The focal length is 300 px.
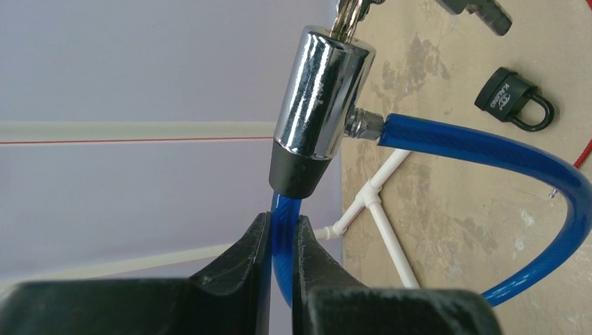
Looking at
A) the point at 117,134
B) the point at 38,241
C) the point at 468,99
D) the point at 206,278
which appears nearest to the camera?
the point at 206,278

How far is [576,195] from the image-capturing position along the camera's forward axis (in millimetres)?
119

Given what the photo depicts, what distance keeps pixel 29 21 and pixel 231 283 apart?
0.754 m

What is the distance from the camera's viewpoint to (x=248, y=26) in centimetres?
71.6

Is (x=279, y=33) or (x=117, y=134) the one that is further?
(x=279, y=33)

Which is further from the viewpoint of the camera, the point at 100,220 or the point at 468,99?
the point at 100,220

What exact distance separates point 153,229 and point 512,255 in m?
0.656

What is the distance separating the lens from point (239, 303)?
48 mm

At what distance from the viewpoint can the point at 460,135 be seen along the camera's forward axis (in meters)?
0.109

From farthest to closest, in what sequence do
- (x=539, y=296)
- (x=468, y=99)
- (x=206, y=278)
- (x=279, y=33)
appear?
(x=279, y=33), (x=468, y=99), (x=539, y=296), (x=206, y=278)

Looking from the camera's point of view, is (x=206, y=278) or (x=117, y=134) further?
(x=117, y=134)

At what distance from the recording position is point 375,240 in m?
0.667

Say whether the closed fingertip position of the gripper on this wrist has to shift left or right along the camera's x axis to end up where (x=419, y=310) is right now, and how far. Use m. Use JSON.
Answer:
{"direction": "right", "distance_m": 0.021}

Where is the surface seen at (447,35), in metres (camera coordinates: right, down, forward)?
(0.235, -0.214, 0.475)

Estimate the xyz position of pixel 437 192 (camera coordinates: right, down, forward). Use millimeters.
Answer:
(232, 38, 507)

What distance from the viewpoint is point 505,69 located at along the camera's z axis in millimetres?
373

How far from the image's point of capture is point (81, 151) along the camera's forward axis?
59.3 centimetres

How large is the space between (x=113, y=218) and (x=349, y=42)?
2.228ft

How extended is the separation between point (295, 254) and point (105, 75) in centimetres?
68.2

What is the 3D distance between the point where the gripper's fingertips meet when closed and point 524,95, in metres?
0.367

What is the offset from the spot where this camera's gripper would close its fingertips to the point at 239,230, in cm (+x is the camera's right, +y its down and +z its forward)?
(-14.1, 12.2, 57.7)

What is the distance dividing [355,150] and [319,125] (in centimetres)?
63.9

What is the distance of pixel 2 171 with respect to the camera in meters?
0.548

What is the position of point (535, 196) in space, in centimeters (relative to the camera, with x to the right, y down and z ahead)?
(29.2, 3.3, 37.0)

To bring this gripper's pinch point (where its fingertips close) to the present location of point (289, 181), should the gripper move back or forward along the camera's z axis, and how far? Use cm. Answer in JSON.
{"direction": "back", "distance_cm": 3.4}

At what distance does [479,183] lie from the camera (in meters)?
0.436

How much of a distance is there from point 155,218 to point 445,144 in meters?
0.667
